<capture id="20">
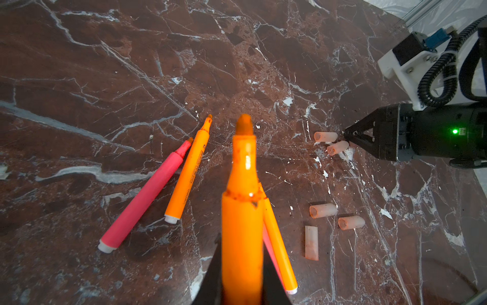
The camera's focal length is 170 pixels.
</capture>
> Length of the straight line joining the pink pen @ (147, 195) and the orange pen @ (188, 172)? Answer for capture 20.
I get 4.3 cm.
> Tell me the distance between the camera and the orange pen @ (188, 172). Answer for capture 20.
18.3 cm or so.
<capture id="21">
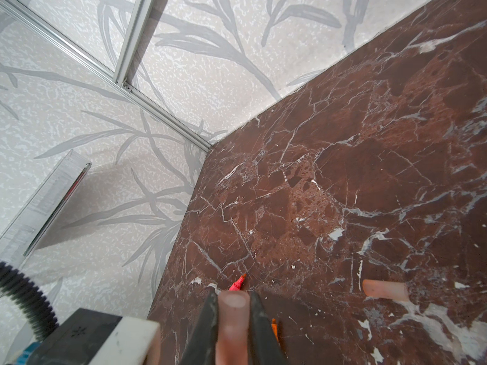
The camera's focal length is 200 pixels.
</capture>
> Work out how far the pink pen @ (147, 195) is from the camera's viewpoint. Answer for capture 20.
Close to 16.5 cm.
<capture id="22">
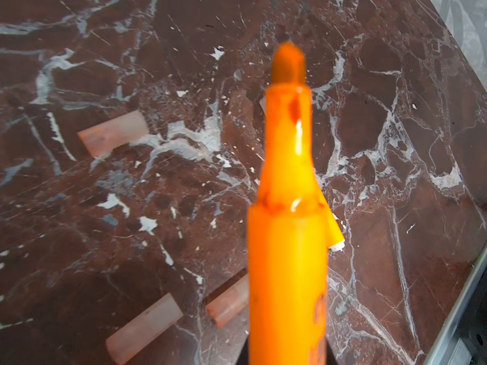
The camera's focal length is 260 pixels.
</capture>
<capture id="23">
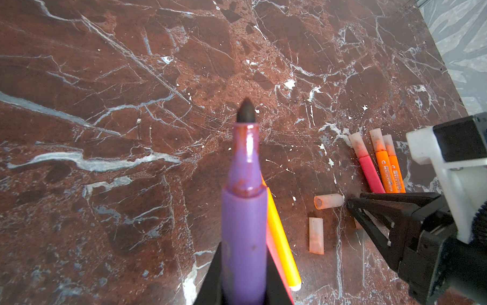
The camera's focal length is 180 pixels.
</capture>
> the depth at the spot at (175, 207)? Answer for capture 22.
I'd say 18.3 cm.
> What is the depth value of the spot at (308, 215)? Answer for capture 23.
22.3 cm or so.
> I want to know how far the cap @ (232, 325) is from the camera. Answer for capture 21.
Depth: 7.1 cm.
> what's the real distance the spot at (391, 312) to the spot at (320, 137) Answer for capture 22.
It's about 16.0 cm.
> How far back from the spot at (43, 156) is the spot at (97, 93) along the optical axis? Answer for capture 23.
I'd say 2.7 cm.
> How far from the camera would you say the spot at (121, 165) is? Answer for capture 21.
Roughly 67.6 cm.
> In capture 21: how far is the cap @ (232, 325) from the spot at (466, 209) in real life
I get 25.8 cm.
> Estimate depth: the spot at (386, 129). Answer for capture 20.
The camera is 21.8 cm from the spot at (386, 129).
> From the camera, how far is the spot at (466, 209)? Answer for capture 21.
It's about 21.1 cm away.
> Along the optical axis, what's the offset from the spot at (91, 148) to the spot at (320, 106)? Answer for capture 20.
That's about 13.8 cm.
